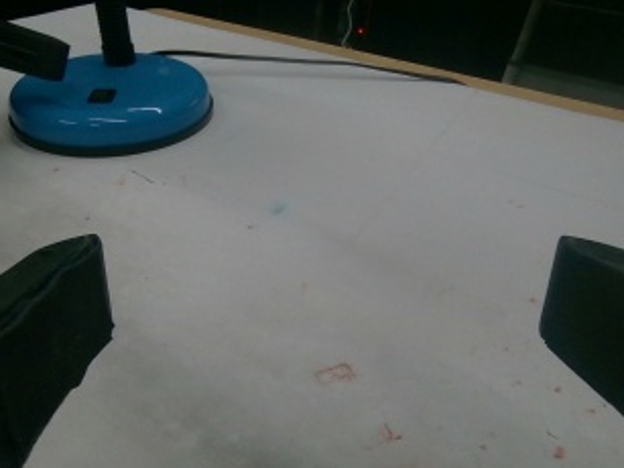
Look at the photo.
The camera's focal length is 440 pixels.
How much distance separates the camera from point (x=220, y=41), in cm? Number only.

48.0

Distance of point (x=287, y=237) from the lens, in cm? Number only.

22.3

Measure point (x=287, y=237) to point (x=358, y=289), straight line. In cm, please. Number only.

4.8

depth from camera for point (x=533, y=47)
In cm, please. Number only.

133.9

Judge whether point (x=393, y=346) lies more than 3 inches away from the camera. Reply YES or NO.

YES.

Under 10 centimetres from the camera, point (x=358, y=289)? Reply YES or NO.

NO.

